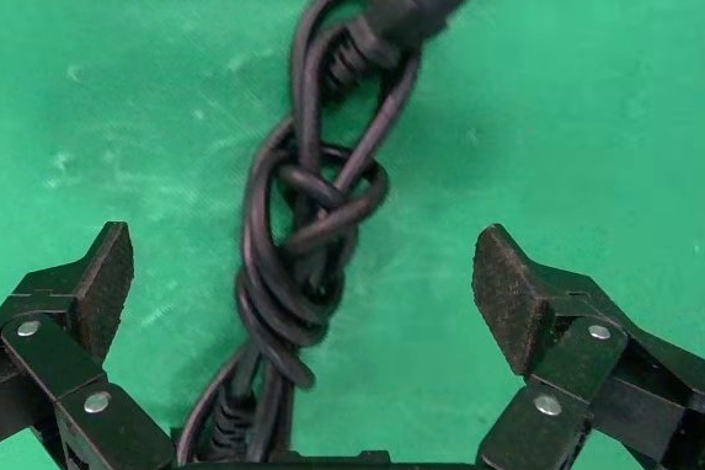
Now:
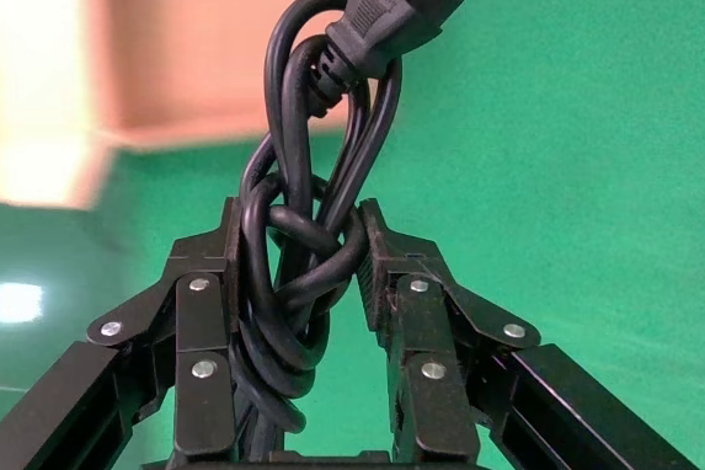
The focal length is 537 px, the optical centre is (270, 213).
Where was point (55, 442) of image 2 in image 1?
on the gripper
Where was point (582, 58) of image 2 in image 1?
out of view
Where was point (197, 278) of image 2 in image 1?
on the gripper
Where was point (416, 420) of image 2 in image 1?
on the gripper
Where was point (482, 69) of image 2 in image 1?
out of view
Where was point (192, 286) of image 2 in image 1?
on the gripper
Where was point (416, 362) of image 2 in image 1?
on the gripper
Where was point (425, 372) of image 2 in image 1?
on the gripper
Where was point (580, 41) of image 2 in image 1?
out of view
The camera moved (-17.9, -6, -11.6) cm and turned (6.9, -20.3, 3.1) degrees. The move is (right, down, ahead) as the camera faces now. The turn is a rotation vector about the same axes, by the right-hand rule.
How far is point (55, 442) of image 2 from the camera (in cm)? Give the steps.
Same point in image 1: it moves with the camera, so can't triangulate
Depth by eye ≈ 8.5 cm
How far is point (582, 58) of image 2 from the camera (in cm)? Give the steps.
Same point in image 1: out of view, so can't triangulate
Depth by eye ≈ 31.6 cm
